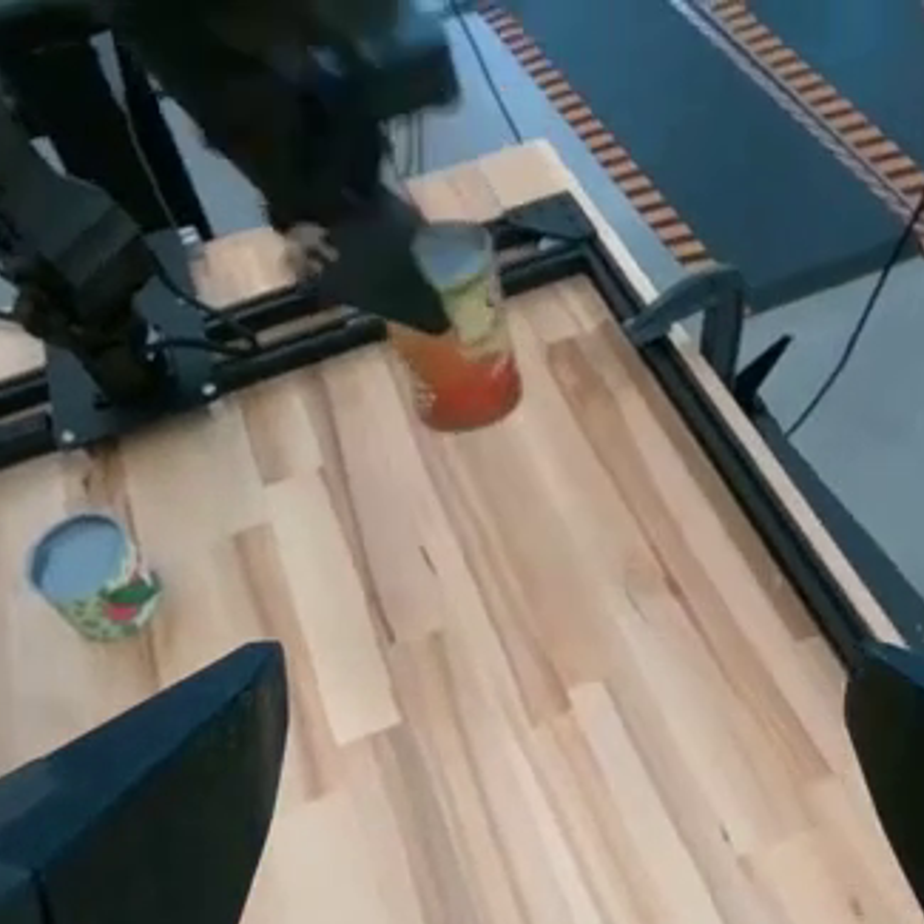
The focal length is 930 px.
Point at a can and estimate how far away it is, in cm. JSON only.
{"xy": [92, 578], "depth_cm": 56.8}
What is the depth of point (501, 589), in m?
0.601
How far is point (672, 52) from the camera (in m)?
2.447
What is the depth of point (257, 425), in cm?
70.2
